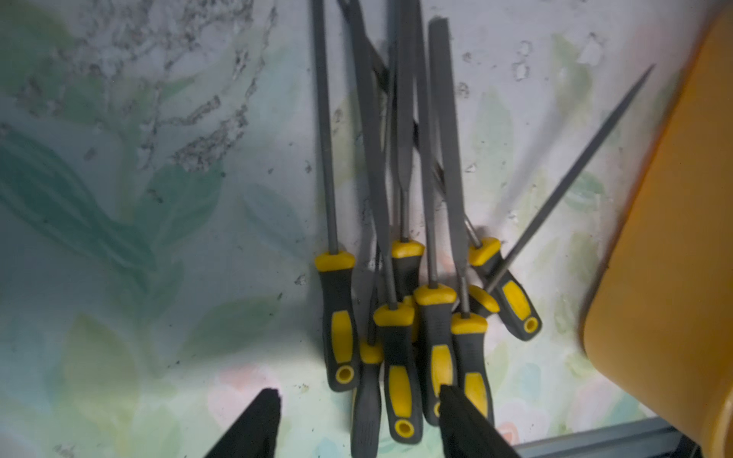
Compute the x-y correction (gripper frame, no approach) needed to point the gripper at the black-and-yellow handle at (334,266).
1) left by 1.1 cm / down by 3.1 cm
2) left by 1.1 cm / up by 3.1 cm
2
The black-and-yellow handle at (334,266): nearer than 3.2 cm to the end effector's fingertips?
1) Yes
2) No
2
